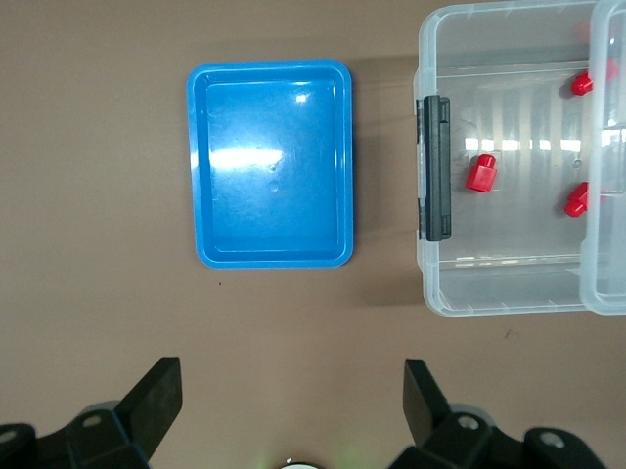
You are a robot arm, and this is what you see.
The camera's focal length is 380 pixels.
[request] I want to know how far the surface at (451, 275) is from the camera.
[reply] ~25.7 inches
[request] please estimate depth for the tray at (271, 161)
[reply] ~25.4 inches
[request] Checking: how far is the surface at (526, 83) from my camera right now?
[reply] ~24.1 inches
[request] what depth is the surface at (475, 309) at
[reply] ~18.8 inches
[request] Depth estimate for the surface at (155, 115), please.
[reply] ~25.2 inches
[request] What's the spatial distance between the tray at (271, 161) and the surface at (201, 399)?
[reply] ~18.2 inches
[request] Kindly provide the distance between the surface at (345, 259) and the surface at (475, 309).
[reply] ~8.9 inches
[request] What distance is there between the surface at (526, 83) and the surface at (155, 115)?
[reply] ~24.4 inches
